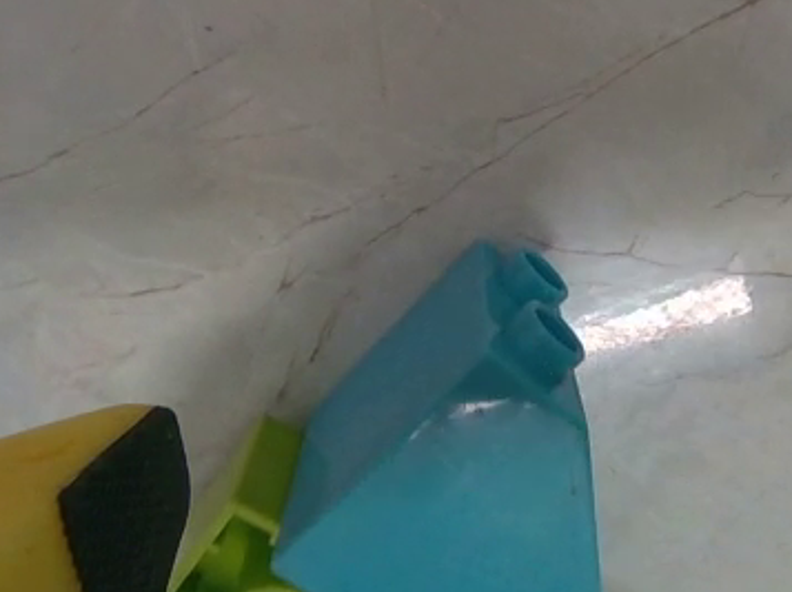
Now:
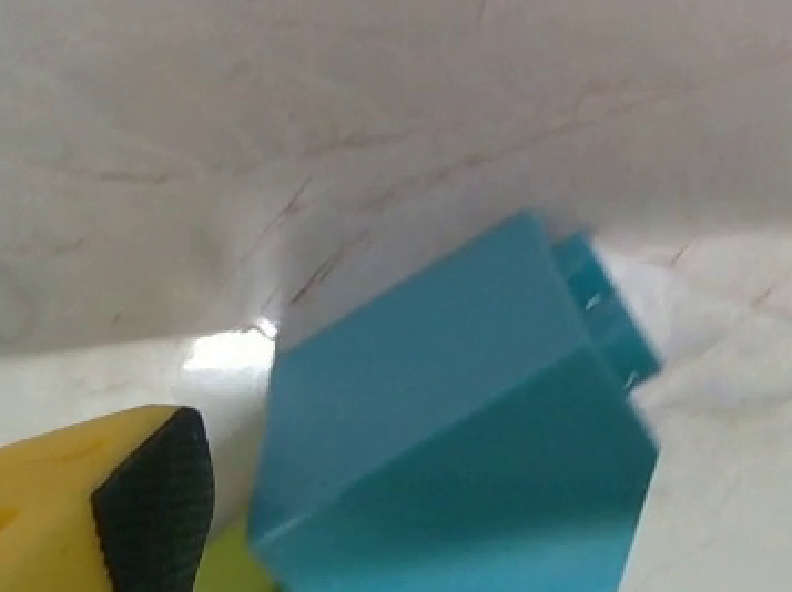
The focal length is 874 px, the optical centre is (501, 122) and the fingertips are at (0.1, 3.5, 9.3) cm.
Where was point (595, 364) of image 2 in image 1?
[508, 372]
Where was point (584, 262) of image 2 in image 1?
[525, 277]
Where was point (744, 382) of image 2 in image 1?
[742, 342]
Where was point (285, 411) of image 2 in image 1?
[309, 454]
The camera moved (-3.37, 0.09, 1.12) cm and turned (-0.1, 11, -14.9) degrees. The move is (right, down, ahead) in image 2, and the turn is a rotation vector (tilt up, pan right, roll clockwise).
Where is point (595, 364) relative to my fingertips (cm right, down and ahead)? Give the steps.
Match in image 1: (508, 372)
Lens distortion: small
With the camera's turn undone = (508, 372) rotated by (0.1, -11, 14.9) degrees = (274, 348)
Disparity in x = 274 - 595 = -321 px
Pixels from centre = 274 - 501 = -227 px
Depth = (focal length * move right - pixels from centre * move ahead) / disparity = (874 * (-3.37) - (-227) * 1.12) / (-321) = (-2945.38 - (-254.24)) / (-321) = -2691.14 / (-321) = 8.4 cm
Right of the camera = (x - centre x) * depth / focal length = (595 - 501) * 8.4 / 874 = 0.9 cm
Down from the camera = (y - centre y) * depth / focal length = (364 - 122) * 8.4 / 874 = 2.3 cm
From the fingertips = (right, down, depth) - fingertips = (0.9, 2.3, 8.4) - (0.1, 3.5, 9.3) = (0.8, -1.2, -0.9) cm
Would closing now pinch that exact spot? maybe
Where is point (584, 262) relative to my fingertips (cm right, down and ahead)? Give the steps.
Match in image 1: (525, 277)
Lens distortion: small
With the camera's turn undone = (525, 277) rotated by (0.1, -11, 14.9) degrees = (316, 257)
Disparity in x = 316 - 584 = -268 px
Pixels from centre = 316 - 501 = -185 px
Depth = (focal length * move right - pixels from centre * move ahead) / disparity = (874 * (-3.37) - (-185) * 1.12) / (-268) = (-2945.38 - (-207.2)) / (-268) = -2738.18 / (-268) = 10.2 cm
Right of the camera = (x - centre x) * depth / focal length = (584 - 501) * 10.2 / 874 = 1.0 cm
Down from the camera = (y - centre y) * depth / focal length = (262 - 122) * 10.2 / 874 = 1.6 cm
From the fingertips = (right, down, depth) - fingertips = (1.0, 1.6, 10.2) - (0.1, 3.5, 9.3) = (0.9, -1.9, 0.9) cm
Would closing now pinch that exact spot? no
